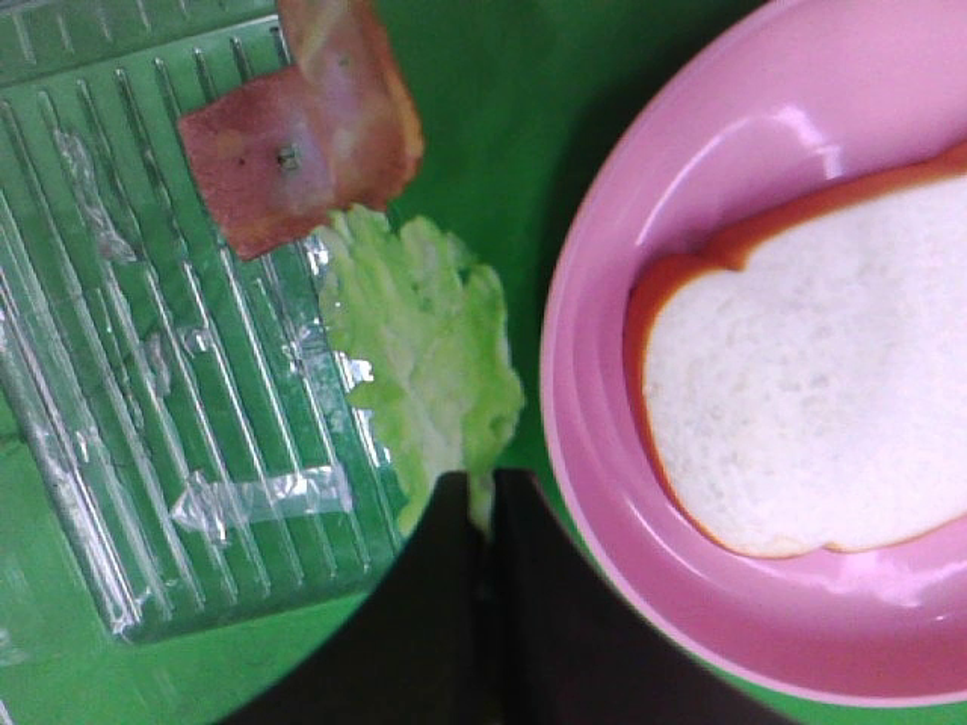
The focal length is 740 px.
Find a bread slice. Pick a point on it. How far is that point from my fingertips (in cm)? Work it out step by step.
Where the fingertips would meet: at (480, 525), depth ≈ 12.1 cm
Bread slice: at (797, 348), depth ≈ 19.9 cm
Ahead = object depth - fingertip depth = 19.9 - 12.1 = 7.8 cm
Right of the fingertips ≈ 8.4 cm
Down from the fingertips ≈ -2.7 cm
Total distance = √(ahead² + right² + down²) = √(7.8² + 8.4² + (-2.7)²) = 11.8 cm
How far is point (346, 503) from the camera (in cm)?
23.4
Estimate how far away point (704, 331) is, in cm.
20.0
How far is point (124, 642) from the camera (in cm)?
24.5
